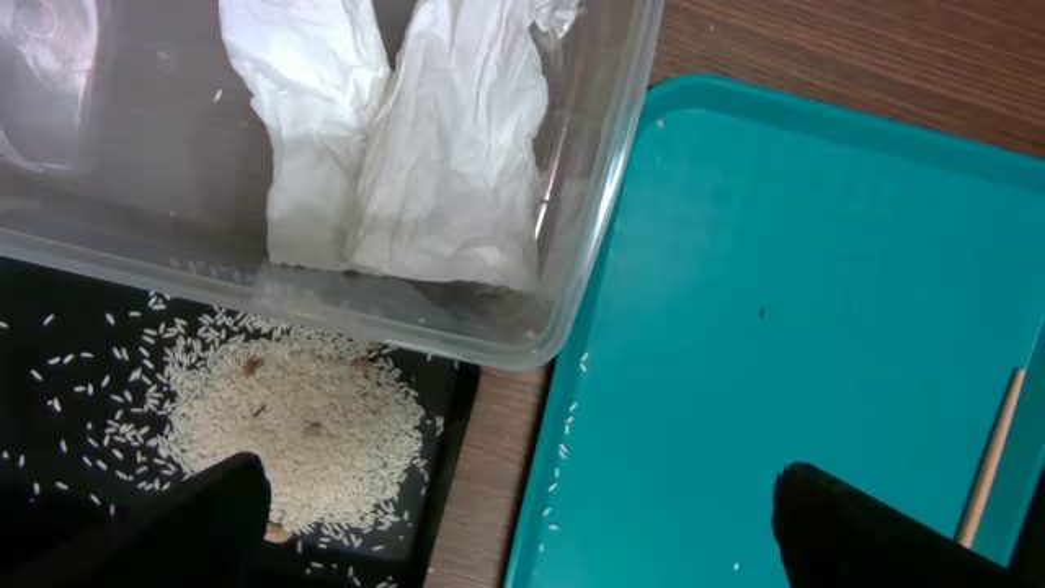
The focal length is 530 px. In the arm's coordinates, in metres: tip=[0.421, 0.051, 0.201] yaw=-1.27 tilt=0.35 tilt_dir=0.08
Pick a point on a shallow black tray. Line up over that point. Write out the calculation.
Shallow black tray: at (41, 293)
Where the gripper would land: (499, 355)
Error right in the image ~ -0.239 m
Error up in the image ~ 0.012 m
Image right, in the arm's axes = (cos(yaw), sin(yaw)) = (cos(-1.27), sin(-1.27)) = (0.296, -0.955)
Image up, in the arm's axes = (-sin(yaw), cos(yaw)) = (0.955, 0.296)
Move = error right * image right + error up * image up = -0.239 * (0.296, -0.955) + 0.012 * (0.955, 0.296) = (-0.059, 0.232) m
New position = tip + move = (0.421, 0.051) + (-0.059, 0.232) = (0.362, 0.283) m
Length of the move = sqrt((-0.059)**2 + 0.232**2) = 0.239 m
Already lined up (within 0.02 m)? 0.239 >= 0.02, so no
